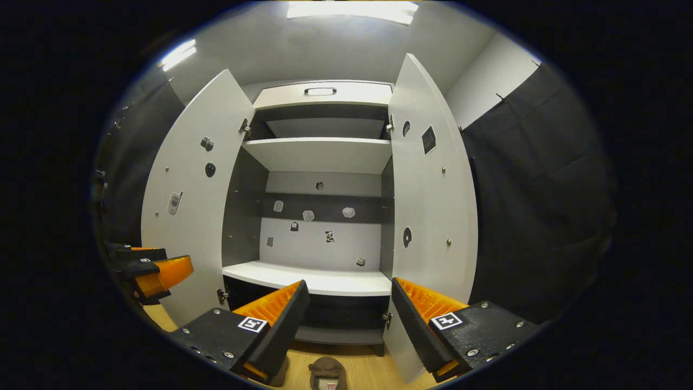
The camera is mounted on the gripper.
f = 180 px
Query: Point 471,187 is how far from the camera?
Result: Roughly 6.1 in.
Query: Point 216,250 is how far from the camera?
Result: Roughly 14.1 in.
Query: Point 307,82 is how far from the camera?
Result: Roughly 20.3 in.
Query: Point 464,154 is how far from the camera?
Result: Roughly 6.5 in.
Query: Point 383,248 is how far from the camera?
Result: Roughly 24.1 in.
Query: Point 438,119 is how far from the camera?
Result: Roughly 7.9 in.
